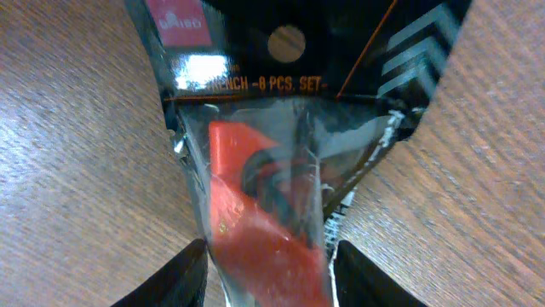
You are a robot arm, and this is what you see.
Query: Roughly how far is the point at 40,210 from the point at 452,235 in the actual scene in inches? Number only.
Result: 6.1
Query: What depth does the camera see the point at 484,186 at in inches? Number only.
Result: 4.0
Query: In this picture, how far from the camera is the point at 52,56 in inches? Number only.
Result: 3.5
Query: Need depth of the point at 452,235 from the camera. Give it in inches. Number only.
Result: 4.1
